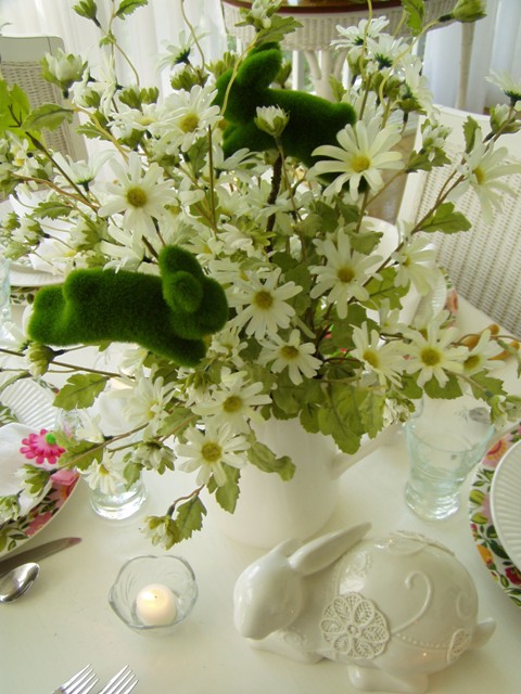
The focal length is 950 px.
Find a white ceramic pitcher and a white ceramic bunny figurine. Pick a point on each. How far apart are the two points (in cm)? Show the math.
White ceramic pitcher: at (296, 495), depth ≈ 82.5 cm
White ceramic bunny figurine: at (363, 606), depth ≈ 75.2 cm
Gap in the image plane ≈ 9.1 cm
Depth gap = 82.5 - 75.2 = 7.3 cm
Total distance = sqrt(gap in the image plane^2 + depth gap^2) = sqrt(9.1^2 + 7.3^2) = 11.7 cm
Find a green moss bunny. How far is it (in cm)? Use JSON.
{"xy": [135, 309], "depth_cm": 62.4}
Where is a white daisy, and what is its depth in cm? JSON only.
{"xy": [360, 156], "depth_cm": 64.3}
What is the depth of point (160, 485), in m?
0.96
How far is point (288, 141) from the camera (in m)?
0.69
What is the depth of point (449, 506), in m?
0.91
